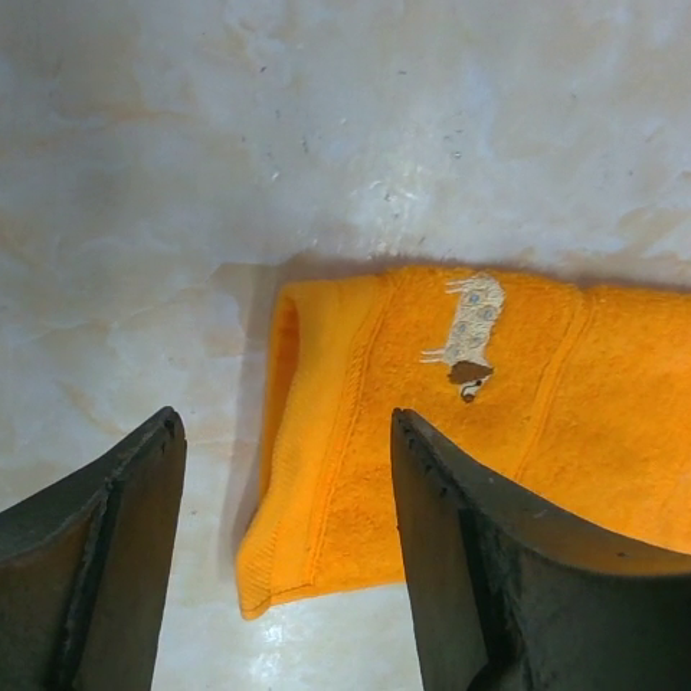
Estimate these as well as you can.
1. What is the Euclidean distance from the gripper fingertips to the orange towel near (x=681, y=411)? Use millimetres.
168 millimetres
